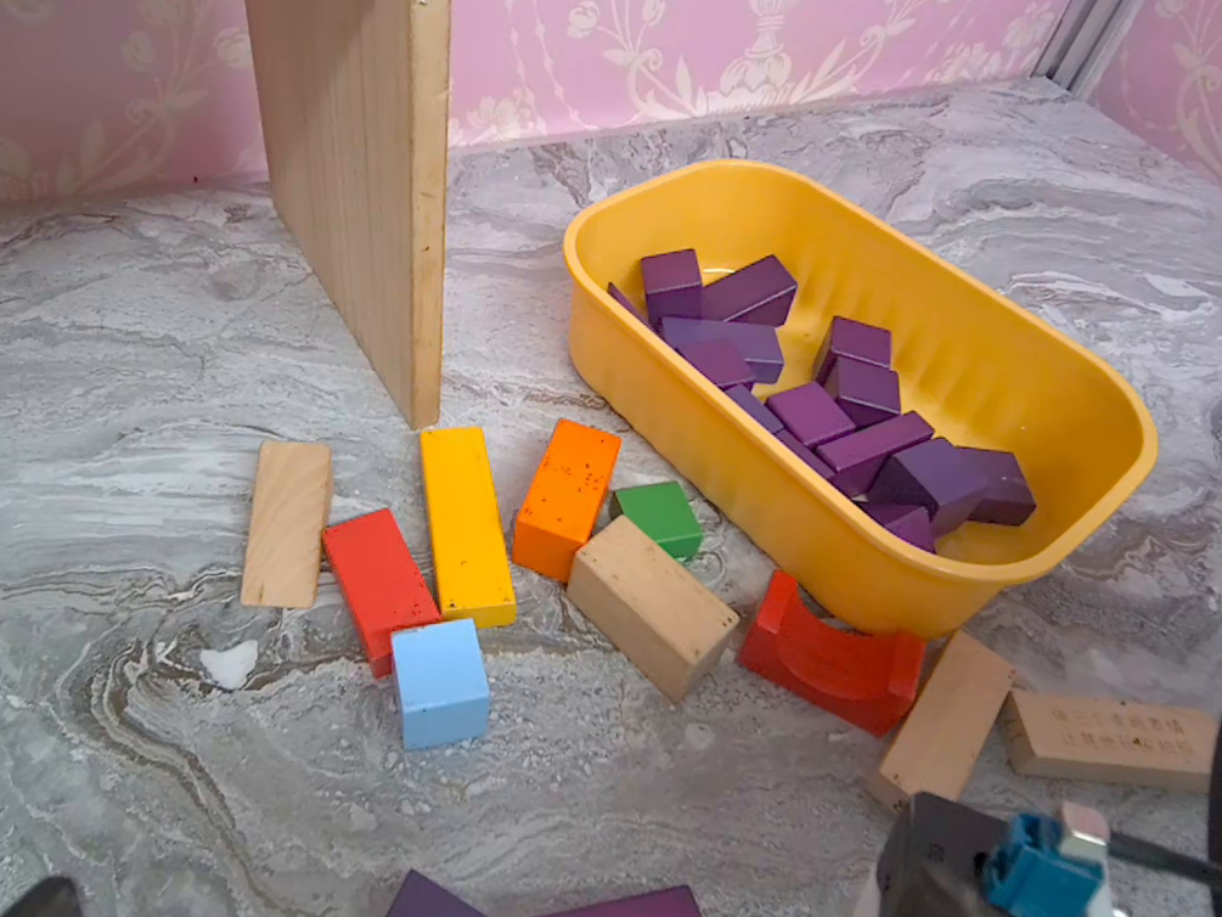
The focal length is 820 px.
the light-blue block at 441,665 width across ... 0.030 metres.
